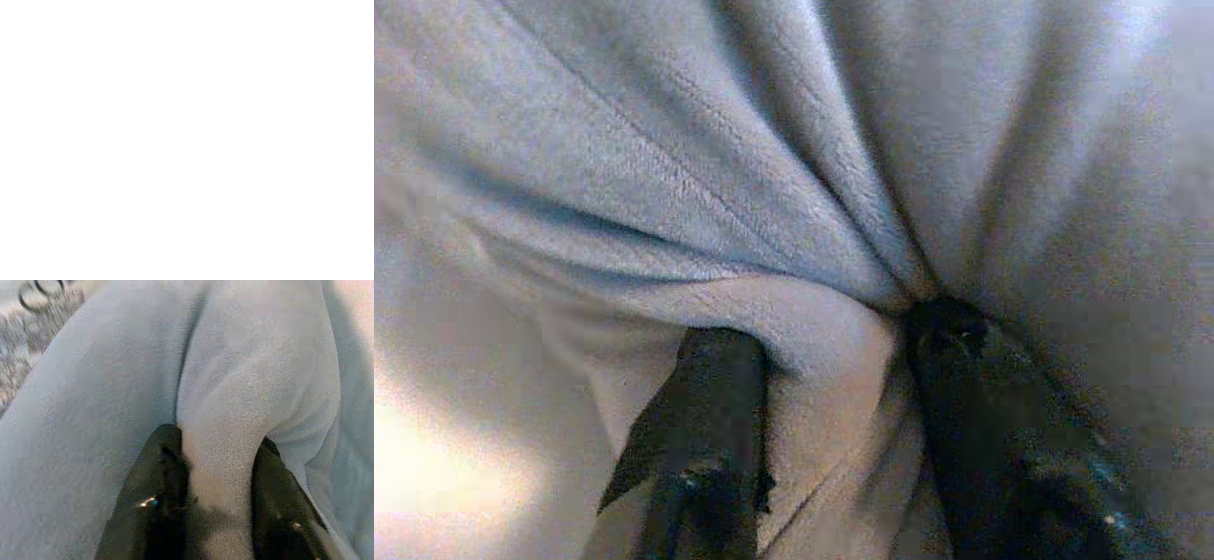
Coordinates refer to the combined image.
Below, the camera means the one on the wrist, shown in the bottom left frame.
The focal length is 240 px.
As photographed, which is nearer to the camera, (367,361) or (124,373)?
(124,373)

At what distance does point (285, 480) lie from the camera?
6.2cm

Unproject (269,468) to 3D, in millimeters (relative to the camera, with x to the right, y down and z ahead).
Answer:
(23, 14, 65)

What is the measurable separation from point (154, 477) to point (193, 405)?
0.108 feet

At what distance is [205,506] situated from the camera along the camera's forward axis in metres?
0.063

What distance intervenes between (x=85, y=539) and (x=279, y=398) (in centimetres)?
7.3

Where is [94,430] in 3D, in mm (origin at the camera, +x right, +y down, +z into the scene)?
(-32, 4, 83)

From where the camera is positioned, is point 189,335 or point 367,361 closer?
point 189,335

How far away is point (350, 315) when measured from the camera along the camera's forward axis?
21.2 cm

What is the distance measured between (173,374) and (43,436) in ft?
0.178

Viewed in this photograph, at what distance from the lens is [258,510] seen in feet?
0.196

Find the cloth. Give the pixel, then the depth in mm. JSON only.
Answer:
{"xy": [233, 397], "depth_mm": 75}

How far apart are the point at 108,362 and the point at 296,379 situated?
7.1 cm

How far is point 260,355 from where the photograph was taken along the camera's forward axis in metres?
0.083

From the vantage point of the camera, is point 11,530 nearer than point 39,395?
Yes

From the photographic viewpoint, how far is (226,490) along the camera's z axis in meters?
0.063

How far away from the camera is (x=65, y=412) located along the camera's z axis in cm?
8.3

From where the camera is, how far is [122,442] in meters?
0.086
